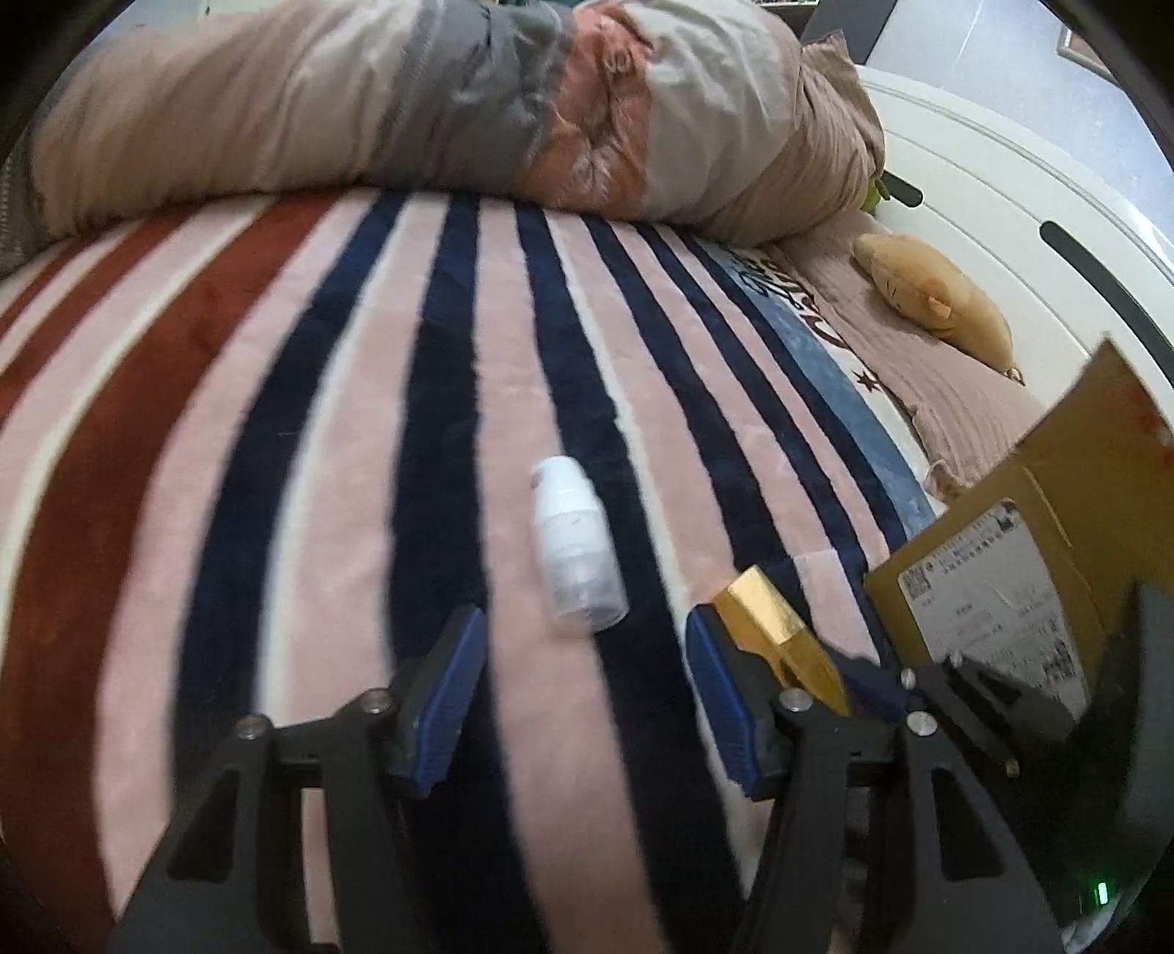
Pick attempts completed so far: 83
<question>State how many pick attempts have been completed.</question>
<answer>83 pick attempts</answer>
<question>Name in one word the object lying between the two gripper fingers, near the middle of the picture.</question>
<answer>Bottle</answer>
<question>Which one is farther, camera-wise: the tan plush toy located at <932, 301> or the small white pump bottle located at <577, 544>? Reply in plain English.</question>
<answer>The tan plush toy is deeper.</answer>
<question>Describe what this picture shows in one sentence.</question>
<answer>A gripper with blue-padded fingers reaches over a bed with a striped blanket, where a small white and clear bottle lies near a gold object and a cardboard box, with a rolled-up quilt behind.</answer>
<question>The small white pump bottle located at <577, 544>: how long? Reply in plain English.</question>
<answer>I make the small white pump bottle located at <577, 544> about 63 mm.</answer>
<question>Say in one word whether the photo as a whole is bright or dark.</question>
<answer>Bright</answer>
